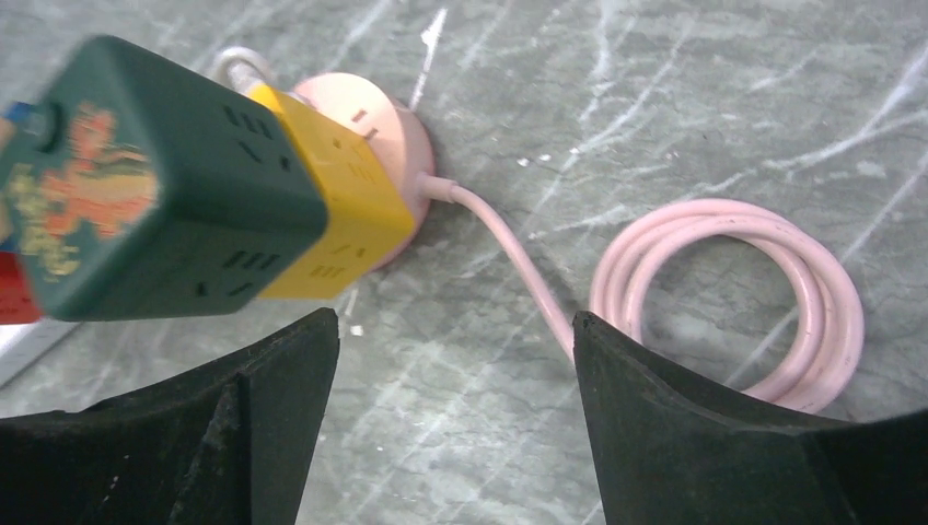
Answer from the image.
From the wrist camera's view, which side of the white power strip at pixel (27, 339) faces toward the gripper: left or right?
1) right
2) left
1

In top-left-origin pixel coordinates, would checking whether the y of the white power strip is below the y of the plug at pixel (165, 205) numerically return true?
1) no
2) yes
1

If the photo is cropped starting at the upper edge, would the plug be removed before the white power strip?
1) yes
2) no
1

If the plug gets towed away from the middle of the image, which side goes first, left or right?
1) left
2) right
1

Going to the plug and then back again, does the gripper move rightward first, in the camera's view?
1) yes
2) no
2

